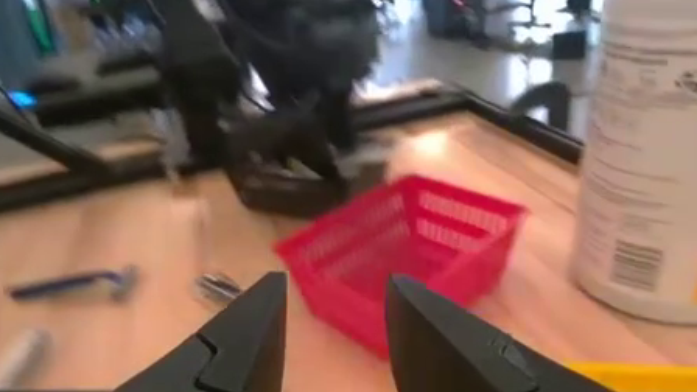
In this picture, how far from the camera is point [310, 143]?
Answer: 43.7 centimeters
What is the distance between the camera and point [525, 195]?
Answer: 50.1 centimeters
Is the camera more than 80 centimeters away from point [343, 115]?
Answer: no
Is point [587, 327] out past 20 centimeters from the camera?
Answer: yes
Which one's further back, point [551, 53] or point [674, 375]?
Answer: point [551, 53]
I want to know how far point [273, 101] is from the camera.
Answer: 43.4 centimeters
how far away is point [525, 195] from point [343, 115]
Answer: 19.1 centimeters
